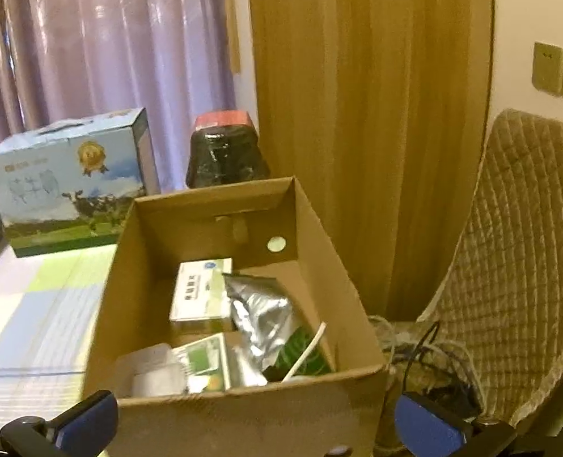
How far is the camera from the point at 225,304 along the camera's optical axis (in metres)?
0.47

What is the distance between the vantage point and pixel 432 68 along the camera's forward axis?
0.76 metres

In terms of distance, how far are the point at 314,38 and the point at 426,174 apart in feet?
1.22

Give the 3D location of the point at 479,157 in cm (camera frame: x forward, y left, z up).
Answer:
(86.9, -44.1, 17.1)

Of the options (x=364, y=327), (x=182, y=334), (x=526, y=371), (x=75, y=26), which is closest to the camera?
(x=364, y=327)

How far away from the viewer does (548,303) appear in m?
0.58

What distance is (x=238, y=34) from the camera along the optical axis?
0.97m

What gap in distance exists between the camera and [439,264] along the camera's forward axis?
99.4cm

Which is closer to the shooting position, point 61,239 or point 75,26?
point 61,239

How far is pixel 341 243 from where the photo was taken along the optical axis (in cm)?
91.6

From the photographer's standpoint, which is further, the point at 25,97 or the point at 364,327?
the point at 25,97

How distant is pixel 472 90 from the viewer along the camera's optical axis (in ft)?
2.60

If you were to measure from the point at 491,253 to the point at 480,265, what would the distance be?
1.74 inches

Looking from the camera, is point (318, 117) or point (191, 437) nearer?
point (191, 437)

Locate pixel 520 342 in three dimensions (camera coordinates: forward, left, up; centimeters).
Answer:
(63.7, -42.3, -18.3)

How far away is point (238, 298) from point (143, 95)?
3.758 ft

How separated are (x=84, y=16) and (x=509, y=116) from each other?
132.2 centimetres

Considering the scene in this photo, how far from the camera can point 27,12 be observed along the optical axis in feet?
3.79

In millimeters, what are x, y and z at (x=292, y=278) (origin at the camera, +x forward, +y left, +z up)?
(550, -15, -65)

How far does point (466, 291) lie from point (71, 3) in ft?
4.88

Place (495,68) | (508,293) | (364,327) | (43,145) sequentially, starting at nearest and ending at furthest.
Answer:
(364,327), (43,145), (508,293), (495,68)

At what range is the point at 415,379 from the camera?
2.552 feet

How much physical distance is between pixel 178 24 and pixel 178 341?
1.19 meters
